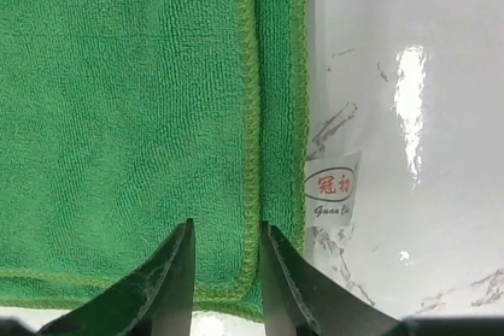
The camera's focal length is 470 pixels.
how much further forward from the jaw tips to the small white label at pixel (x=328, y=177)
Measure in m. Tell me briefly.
0.024 m from the fingertips.
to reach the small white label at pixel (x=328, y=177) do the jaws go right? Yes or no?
yes
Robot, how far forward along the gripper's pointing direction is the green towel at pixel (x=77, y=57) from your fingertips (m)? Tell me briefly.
About 0.054 m along the axis.
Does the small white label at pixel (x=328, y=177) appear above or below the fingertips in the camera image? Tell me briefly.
In the camera image, the small white label at pixel (x=328, y=177) is above the fingertips.
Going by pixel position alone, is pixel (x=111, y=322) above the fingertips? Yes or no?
No.
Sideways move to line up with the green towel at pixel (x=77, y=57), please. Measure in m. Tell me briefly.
It comes to 0.051 m to the left.
